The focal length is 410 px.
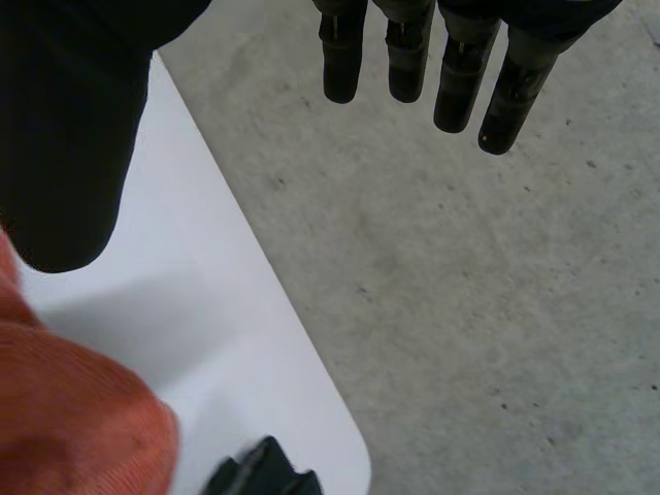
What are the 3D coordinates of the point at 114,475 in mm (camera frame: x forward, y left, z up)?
(183, 96, -106)

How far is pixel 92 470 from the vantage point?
182 mm

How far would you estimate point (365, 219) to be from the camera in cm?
58.1

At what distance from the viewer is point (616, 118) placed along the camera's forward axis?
48.6 centimetres

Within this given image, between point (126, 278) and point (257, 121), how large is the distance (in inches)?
13.58

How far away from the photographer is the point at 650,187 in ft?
1.59

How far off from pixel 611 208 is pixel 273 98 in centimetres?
47.3

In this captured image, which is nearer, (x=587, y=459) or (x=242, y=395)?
(x=242, y=395)

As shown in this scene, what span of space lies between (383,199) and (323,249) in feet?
0.37

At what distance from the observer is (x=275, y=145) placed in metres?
0.60

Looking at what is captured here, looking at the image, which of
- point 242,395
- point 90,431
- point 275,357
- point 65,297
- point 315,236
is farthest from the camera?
point 315,236

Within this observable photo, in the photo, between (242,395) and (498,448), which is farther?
(498,448)

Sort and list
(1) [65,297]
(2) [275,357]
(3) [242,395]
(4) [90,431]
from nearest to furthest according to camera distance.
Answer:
(4) [90,431], (1) [65,297], (3) [242,395], (2) [275,357]

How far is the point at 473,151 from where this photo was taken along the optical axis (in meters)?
0.53

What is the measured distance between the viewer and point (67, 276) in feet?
0.98

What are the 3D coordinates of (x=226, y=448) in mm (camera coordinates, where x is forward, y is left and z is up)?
(355, 88, -179)

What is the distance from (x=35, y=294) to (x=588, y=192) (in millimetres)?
580

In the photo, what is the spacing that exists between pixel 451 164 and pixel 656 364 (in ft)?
1.17

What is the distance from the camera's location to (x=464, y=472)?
22.95 inches

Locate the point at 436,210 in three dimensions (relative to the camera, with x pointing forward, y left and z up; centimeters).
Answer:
(55.4, -15.0, 4.5)

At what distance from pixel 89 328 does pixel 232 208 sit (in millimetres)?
332

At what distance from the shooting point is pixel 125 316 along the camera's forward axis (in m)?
0.33
